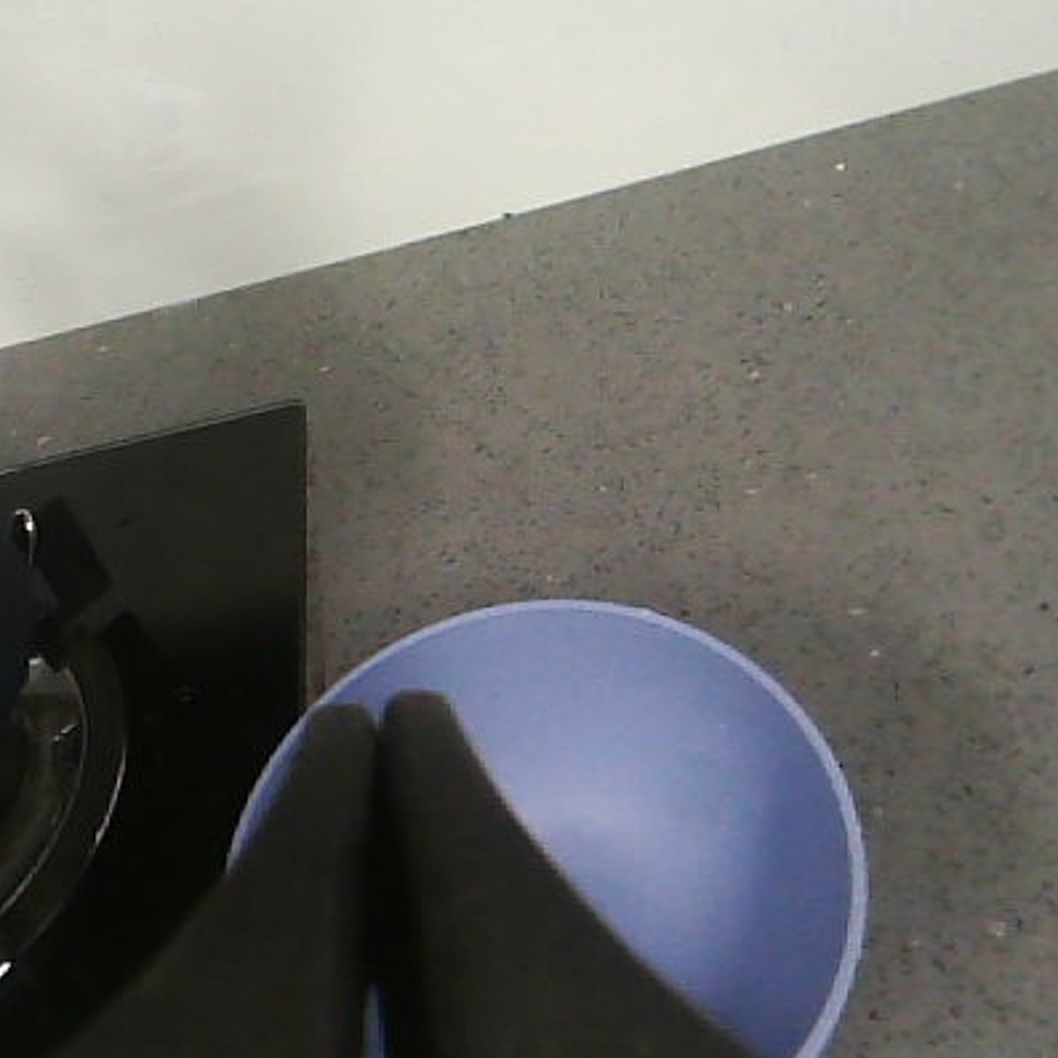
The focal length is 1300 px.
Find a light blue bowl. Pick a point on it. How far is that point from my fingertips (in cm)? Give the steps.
Where the fingertips would meet: pixel (396, 795), depth ≈ 11.7 cm
Light blue bowl: pixel (659, 763), depth ≈ 37.1 cm
Ahead = object depth - fingertip depth = 37.1 - 11.7 = 25.4 cm
Right of the fingertips ≈ 7.6 cm
Down from the fingertips ≈ 5.9 cm
Total distance = sqrt(ahead^2 + right^2 + down^2) = sqrt(25.4^2 + 7.6^2 + 5.9^2) = 27.2 cm
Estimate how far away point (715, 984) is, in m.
0.328
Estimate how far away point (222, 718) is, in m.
0.449
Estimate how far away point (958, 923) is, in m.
0.340
